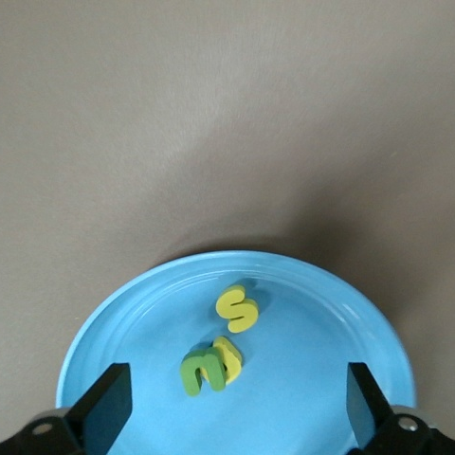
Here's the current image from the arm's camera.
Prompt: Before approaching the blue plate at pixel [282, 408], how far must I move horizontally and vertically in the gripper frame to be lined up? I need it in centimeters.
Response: 2.2 cm right, then 4.8 cm down

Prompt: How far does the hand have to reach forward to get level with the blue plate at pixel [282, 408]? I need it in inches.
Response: about 2.0 in

